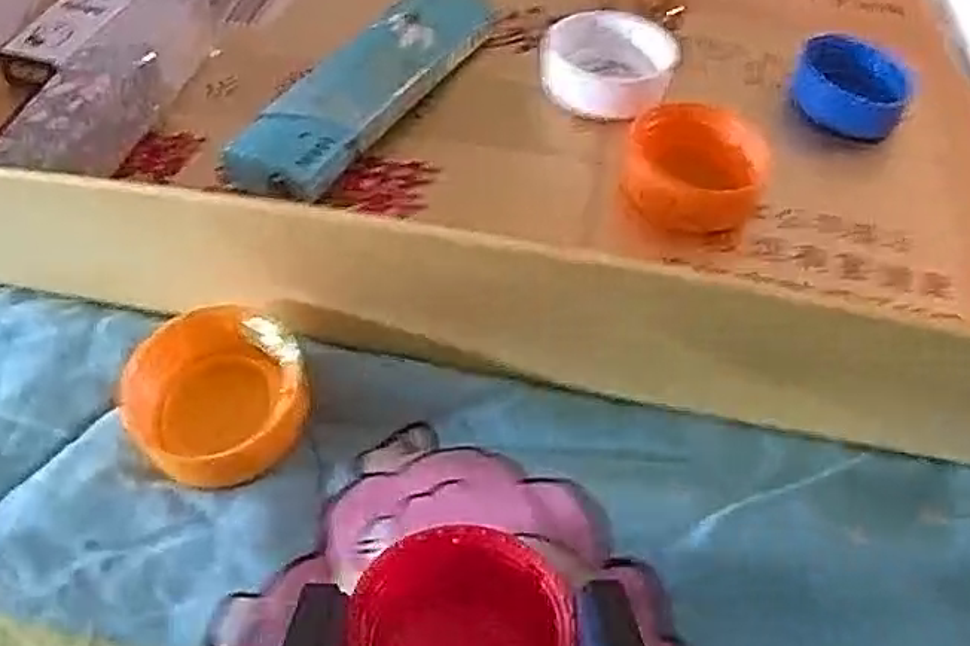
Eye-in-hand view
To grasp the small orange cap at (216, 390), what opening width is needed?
The true width of the small orange cap at (216, 390) is 0.031 meters.
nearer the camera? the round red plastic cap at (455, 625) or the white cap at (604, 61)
Between the round red plastic cap at (455, 625) and the white cap at (604, 61), the one more in the foreground is the round red plastic cap.
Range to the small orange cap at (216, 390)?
Along the camera's viewing axis, the small orange cap at (216, 390) is 0.151 meters out.
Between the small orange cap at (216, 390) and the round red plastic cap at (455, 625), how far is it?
The actual distance between the round red plastic cap at (455, 625) and the small orange cap at (216, 390) is close to 0.059 meters.
